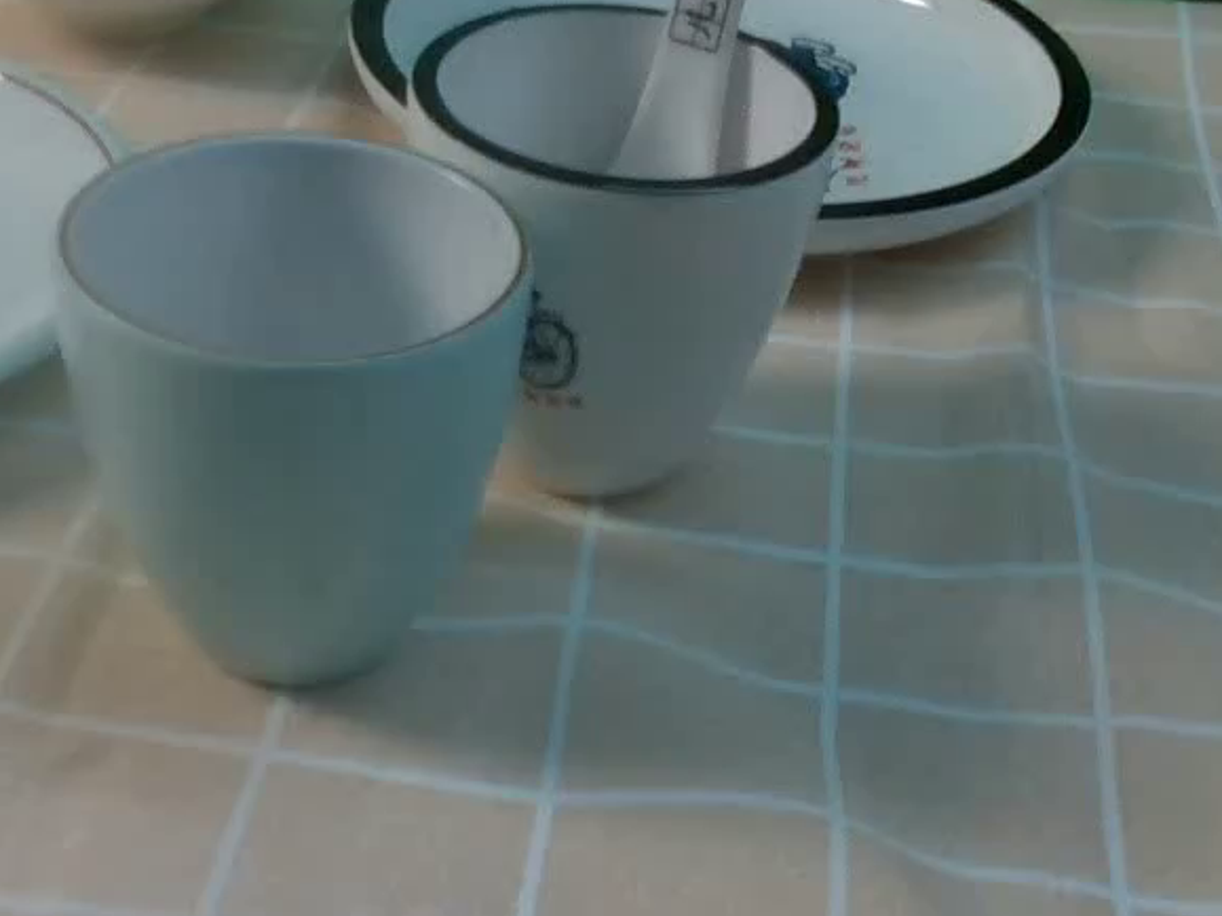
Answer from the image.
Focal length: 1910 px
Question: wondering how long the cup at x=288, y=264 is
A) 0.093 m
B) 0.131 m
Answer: A

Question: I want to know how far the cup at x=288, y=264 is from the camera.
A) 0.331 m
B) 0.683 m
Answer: A

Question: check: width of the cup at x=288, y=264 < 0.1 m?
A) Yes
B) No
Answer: A

